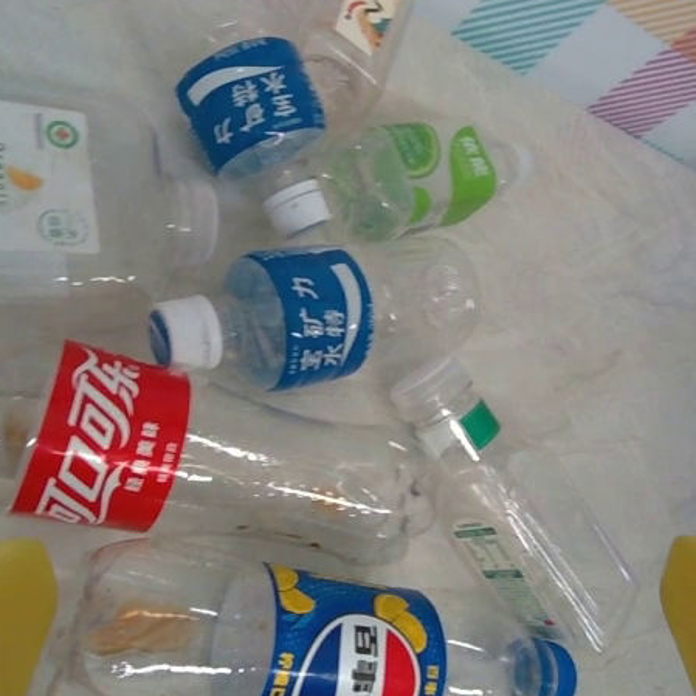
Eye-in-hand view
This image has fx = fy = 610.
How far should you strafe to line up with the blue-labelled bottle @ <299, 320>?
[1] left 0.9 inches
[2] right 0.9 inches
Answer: 1
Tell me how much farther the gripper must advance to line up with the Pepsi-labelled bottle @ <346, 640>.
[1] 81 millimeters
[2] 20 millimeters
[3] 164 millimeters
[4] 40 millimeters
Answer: 1
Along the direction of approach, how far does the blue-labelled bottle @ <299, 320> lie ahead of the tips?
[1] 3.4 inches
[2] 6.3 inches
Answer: 2
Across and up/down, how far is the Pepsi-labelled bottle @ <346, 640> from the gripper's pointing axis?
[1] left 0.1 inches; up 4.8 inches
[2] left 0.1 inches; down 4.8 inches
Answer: 2
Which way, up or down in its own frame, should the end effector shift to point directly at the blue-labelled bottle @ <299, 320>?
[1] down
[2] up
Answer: 1
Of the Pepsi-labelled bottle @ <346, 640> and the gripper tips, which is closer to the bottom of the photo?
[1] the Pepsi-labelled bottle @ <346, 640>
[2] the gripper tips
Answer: 1
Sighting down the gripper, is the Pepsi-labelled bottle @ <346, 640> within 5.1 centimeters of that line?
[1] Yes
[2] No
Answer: 2
